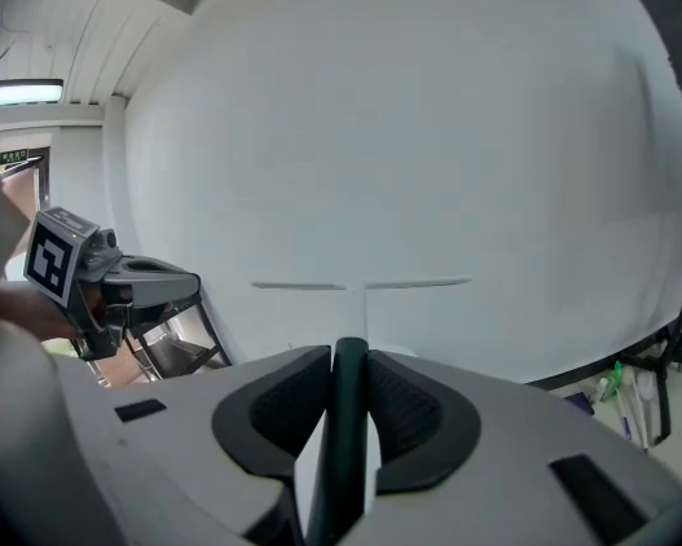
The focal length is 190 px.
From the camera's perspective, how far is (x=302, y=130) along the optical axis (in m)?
0.57

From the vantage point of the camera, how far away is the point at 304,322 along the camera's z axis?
867 millimetres

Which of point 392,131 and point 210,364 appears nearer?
point 392,131

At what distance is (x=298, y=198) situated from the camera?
0.67 meters

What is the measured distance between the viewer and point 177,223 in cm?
102.0

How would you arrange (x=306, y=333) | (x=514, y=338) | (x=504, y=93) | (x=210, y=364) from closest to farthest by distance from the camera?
(x=504, y=93) < (x=514, y=338) < (x=306, y=333) < (x=210, y=364)

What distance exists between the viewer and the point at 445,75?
36.0 cm

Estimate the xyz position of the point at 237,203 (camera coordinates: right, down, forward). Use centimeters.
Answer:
(-45.8, -29.2, 77.6)

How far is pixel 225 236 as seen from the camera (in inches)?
34.06

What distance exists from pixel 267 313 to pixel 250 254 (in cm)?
29.7

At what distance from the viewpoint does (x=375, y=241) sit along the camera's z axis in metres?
0.62

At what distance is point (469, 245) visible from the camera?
1.707 ft

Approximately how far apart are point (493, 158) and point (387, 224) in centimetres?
38.4

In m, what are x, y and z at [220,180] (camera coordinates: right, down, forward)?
(-0.566, -0.411, 0.775)

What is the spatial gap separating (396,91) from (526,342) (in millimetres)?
981

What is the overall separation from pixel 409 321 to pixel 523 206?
54.0cm

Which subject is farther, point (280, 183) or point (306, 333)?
point (306, 333)
